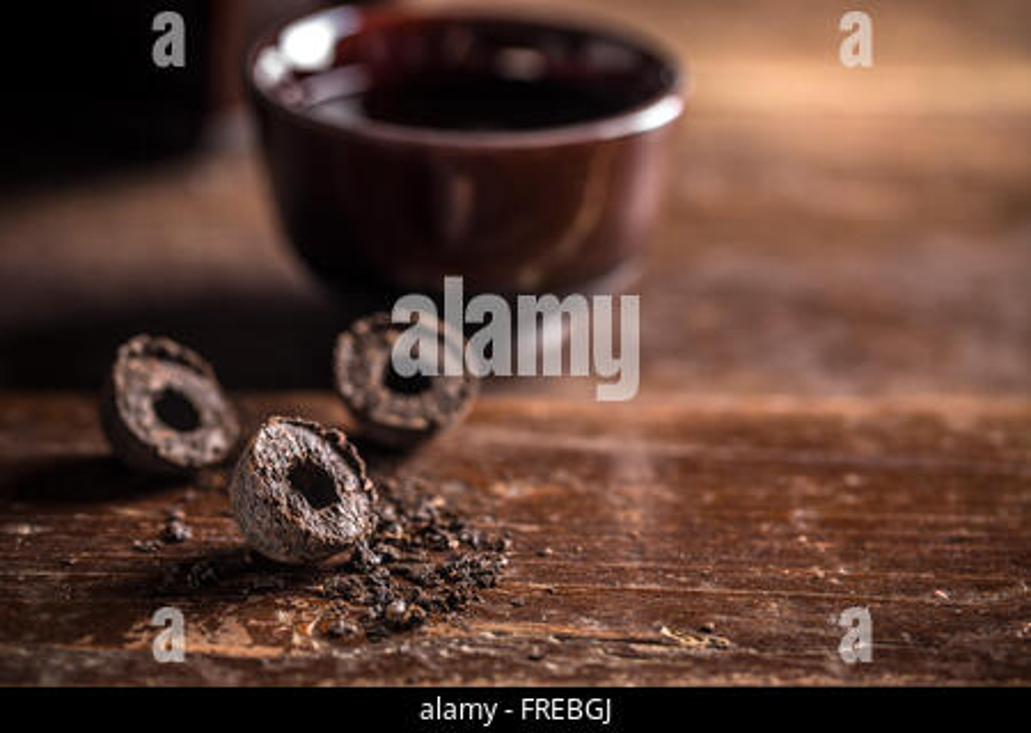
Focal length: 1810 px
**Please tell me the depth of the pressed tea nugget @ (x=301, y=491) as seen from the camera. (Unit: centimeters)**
29.2

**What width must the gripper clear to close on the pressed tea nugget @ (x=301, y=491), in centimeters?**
2.3

